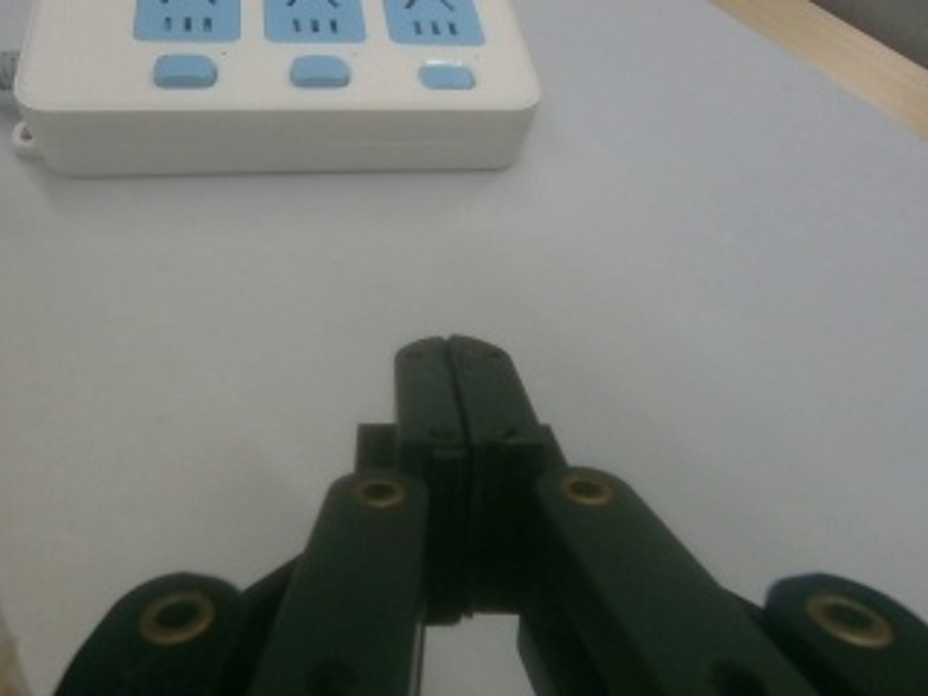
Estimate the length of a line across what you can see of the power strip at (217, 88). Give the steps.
Actual size ≈ 16.5 cm
Edges: (15, 88), (537, 88)
Size in pixels = 537 - 15 = 522 px
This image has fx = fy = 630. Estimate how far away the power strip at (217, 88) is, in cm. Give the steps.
Distance = focal length * actual size / size in pixels = 630 * 16.5 / 522 = 19.9 cm
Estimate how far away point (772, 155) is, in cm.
25.6
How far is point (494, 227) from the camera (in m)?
0.220
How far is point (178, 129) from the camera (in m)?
0.196
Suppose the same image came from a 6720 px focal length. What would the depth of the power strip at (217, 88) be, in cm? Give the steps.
Distance = focal length * actual size / size in pixels = 6720 * 16.5 / 522 = 212.4 cm
